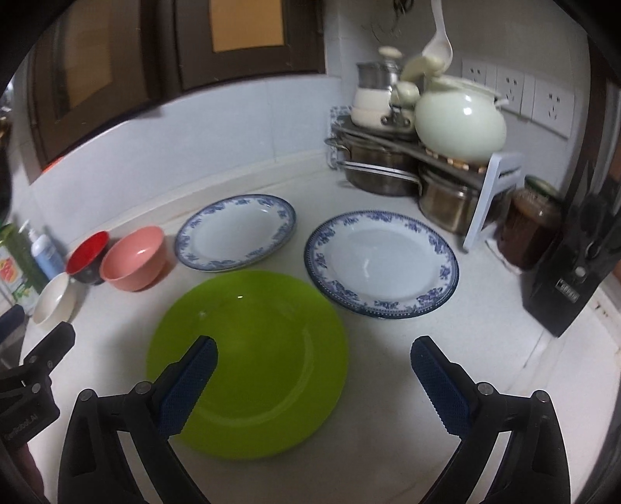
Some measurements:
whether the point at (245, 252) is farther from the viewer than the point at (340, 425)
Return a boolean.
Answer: True
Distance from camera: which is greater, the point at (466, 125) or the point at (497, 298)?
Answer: point at (497, 298)
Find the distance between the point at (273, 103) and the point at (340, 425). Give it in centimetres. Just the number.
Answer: 54.1
